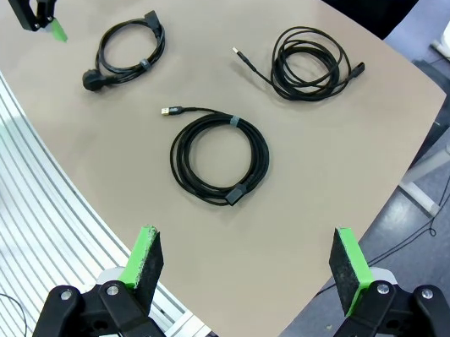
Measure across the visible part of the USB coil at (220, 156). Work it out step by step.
Actual size ≈ 15.5 cm
Edge pixels: (170, 154), (268, 159)
Size in pixels = √((268 − 170)² + (159 − 154)²) = 98 px
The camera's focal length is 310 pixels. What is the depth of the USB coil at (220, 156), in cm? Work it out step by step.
Depth = focal length × actual size ÷ size in pixels = 310 × 15.5 ÷ 98 = 49.0 cm
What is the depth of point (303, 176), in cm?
46.3
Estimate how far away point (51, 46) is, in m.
0.57
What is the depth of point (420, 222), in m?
1.27
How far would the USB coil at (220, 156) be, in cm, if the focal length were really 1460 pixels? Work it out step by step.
Depth = focal length × actual size ÷ size in pixels = 1460 × 15.5 ÷ 98 = 230.9 cm
